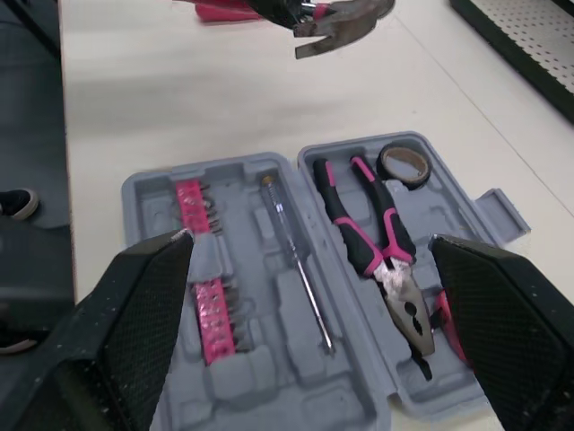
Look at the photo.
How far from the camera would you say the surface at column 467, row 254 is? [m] 0.083m
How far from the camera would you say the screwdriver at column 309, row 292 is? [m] 0.219m
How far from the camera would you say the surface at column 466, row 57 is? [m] 0.430m
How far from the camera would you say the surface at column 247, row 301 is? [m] 0.218m
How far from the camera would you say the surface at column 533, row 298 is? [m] 0.063m
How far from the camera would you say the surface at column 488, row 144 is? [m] 0.343m
